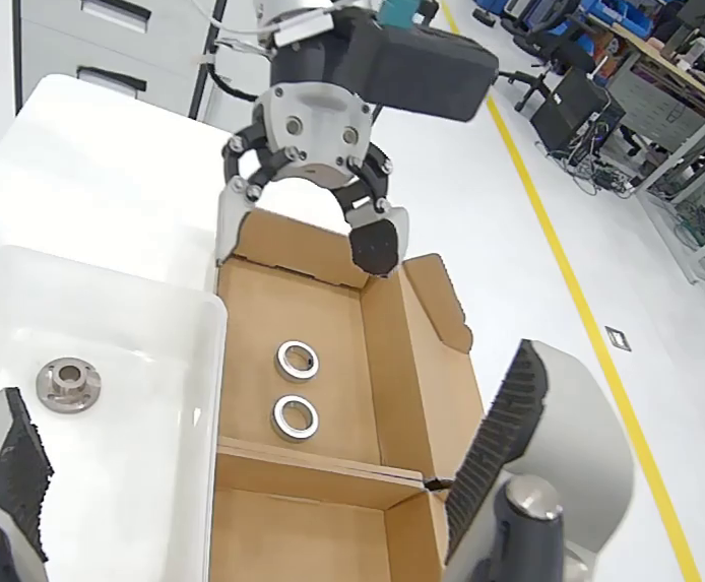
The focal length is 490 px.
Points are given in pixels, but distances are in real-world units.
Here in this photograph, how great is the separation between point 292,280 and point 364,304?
0.342 feet

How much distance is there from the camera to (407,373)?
56.2cm

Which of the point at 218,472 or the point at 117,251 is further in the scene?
the point at 117,251

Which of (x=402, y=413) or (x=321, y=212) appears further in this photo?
(x=321, y=212)

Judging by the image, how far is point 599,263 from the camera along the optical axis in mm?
2922

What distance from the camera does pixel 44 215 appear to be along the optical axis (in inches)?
20.85

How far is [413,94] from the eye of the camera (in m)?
0.252

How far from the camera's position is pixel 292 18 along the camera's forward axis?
311 millimetres

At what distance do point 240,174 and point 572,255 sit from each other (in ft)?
9.126

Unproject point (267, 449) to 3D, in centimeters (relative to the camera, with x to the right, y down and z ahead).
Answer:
(-7.5, 13.3, 39.5)

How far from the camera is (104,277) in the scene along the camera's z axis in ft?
1.336

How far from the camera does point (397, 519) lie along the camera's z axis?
0.465 m

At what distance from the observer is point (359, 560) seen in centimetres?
43.7

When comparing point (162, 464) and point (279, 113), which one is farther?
point (162, 464)

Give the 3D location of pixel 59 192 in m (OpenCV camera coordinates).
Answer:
(-0.357, -0.121, 0.564)

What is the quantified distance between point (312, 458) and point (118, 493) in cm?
16.8

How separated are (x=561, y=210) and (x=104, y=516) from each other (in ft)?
10.487

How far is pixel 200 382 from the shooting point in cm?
41.9

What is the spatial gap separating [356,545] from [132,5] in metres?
1.038

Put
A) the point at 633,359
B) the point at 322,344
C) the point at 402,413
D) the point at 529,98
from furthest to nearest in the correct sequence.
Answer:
the point at 529,98 > the point at 633,359 > the point at 322,344 > the point at 402,413

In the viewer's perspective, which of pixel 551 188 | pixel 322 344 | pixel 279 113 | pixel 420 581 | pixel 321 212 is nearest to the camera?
pixel 279 113

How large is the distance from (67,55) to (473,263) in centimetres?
176.7

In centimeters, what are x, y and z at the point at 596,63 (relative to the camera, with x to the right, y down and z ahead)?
(192.4, -181.7, 440.1)
